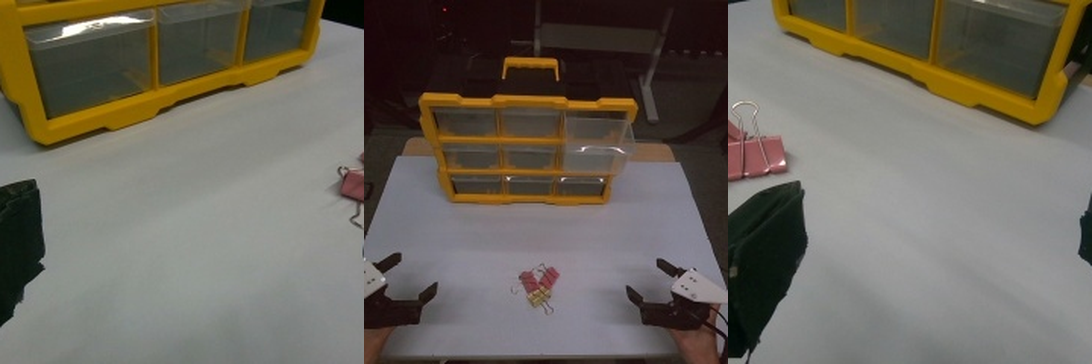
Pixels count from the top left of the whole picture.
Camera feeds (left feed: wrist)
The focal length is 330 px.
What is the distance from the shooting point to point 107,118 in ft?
1.050

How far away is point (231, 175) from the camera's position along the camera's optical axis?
0.939ft

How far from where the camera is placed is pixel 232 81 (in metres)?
0.400

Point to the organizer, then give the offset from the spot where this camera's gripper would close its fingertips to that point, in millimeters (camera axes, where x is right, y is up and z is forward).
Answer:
(155, 68), offset (-33, 122, 220)

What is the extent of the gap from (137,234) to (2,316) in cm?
16.5

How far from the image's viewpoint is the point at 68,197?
0.258 meters

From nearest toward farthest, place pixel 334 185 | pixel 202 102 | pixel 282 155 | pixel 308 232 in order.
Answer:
pixel 308 232
pixel 334 185
pixel 282 155
pixel 202 102

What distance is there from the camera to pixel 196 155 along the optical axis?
1.004 feet

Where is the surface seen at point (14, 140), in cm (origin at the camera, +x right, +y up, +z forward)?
(-16.2, 4.0, 31.3)

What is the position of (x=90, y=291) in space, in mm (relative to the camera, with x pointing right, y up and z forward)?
(-56, -67, 198)

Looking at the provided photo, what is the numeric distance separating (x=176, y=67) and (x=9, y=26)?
0.171 meters

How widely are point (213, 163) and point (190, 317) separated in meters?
0.146

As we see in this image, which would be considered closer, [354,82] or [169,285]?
[169,285]

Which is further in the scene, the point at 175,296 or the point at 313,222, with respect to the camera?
the point at 313,222

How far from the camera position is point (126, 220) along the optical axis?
0.242 meters

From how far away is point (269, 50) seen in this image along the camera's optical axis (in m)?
0.424

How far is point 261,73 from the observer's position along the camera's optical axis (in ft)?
1.381

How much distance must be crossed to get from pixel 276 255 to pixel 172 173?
111 mm
